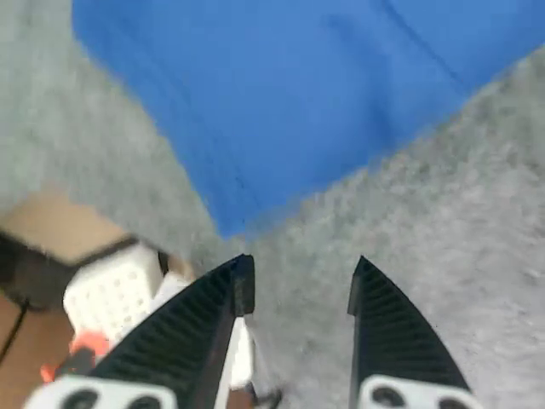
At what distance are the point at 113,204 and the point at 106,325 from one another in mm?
72

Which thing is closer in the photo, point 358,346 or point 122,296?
point 358,346

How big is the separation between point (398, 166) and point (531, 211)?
0.059 metres

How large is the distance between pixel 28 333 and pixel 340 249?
205 mm

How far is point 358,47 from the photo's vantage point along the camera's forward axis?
13.4 cm

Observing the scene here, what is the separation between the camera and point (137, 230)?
18.6 cm

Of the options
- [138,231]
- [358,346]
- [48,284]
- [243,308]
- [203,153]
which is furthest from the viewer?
[48,284]

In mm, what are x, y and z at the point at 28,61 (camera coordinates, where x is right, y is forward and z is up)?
(-99, 151, 56)

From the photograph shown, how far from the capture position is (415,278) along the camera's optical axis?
0.599 ft

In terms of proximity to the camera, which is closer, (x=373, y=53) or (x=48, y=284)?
(x=373, y=53)

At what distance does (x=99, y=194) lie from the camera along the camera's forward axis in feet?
0.588

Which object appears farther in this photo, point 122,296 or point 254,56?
point 122,296

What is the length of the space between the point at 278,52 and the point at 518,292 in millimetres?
154

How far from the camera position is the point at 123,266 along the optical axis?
0.618ft

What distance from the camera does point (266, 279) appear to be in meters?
0.194

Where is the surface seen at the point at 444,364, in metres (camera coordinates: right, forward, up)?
(0.036, 0.084, -0.035)

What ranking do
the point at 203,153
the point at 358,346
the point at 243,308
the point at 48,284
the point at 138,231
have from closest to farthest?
the point at 358,346 → the point at 243,308 → the point at 203,153 → the point at 138,231 → the point at 48,284

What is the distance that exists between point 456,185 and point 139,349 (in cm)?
13.0

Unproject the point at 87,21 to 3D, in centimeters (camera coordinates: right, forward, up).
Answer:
(-6.9, 13.7, 6.5)

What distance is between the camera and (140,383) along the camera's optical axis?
77mm

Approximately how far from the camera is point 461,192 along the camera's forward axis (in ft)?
0.516

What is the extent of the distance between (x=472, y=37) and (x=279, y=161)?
0.080 meters

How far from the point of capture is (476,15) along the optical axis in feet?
0.405
